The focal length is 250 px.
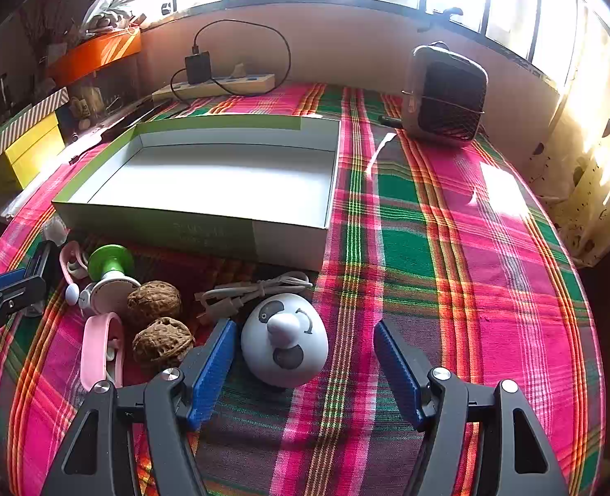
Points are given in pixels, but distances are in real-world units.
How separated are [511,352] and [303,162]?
0.740ft

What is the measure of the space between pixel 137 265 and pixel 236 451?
0.429 ft

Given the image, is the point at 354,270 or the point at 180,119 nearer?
the point at 354,270

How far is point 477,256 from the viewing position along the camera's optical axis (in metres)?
0.16

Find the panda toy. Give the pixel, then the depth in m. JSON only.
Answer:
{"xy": [285, 341], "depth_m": 0.095}

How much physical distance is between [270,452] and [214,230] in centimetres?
11.4

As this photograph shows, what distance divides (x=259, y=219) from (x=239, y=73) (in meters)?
0.45

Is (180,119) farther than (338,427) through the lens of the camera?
Yes

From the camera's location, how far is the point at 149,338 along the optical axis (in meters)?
0.09

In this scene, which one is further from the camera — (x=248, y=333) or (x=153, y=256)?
(x=153, y=256)

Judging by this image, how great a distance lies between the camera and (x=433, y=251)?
6.44 inches

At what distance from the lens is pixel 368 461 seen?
0.08 m

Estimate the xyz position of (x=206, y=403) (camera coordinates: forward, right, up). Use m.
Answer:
(0.069, -0.033, -0.052)

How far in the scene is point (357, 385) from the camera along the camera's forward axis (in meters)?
0.11

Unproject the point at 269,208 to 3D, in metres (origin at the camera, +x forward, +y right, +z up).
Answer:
(0.180, -0.026, 0.028)

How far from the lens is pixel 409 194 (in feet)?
0.68

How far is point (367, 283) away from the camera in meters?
0.14

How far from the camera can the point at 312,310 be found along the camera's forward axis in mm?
111
